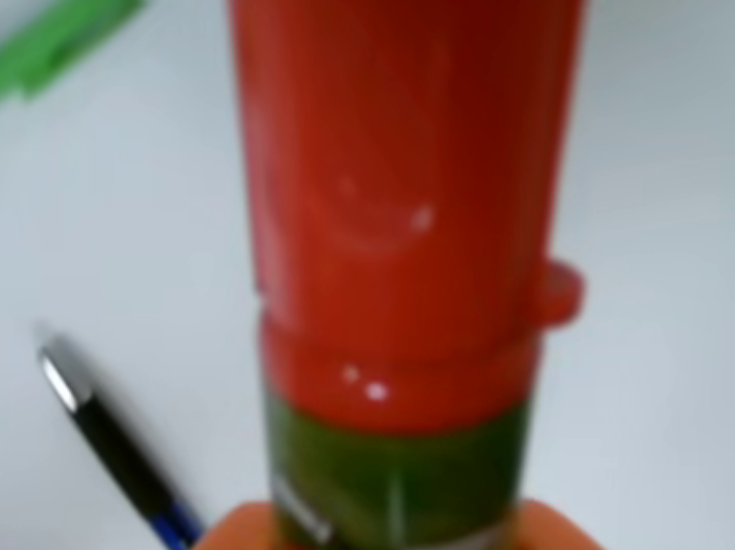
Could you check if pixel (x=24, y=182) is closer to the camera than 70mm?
no
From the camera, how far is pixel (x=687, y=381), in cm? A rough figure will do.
26cm
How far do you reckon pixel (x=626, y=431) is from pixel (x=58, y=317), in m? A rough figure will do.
0.21m
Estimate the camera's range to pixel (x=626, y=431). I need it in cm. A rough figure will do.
26cm
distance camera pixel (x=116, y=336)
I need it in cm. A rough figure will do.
18cm
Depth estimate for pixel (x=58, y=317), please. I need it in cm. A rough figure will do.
17cm
